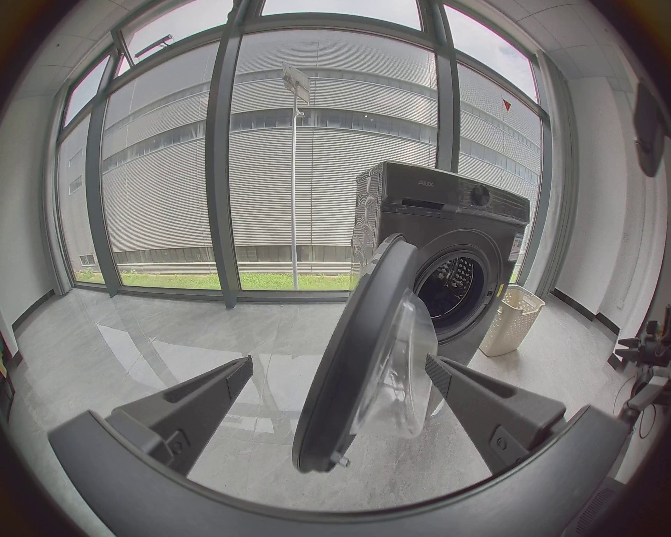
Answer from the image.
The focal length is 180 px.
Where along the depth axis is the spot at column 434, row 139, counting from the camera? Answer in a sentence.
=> In camera coordinates, the spot at column 434, row 139 has a depth of 1020 mm.
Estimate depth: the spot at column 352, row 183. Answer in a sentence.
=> The spot at column 352, row 183 appears at a camera distance of 1109 mm.
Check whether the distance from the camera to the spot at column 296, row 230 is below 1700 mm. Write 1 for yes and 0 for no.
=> 1
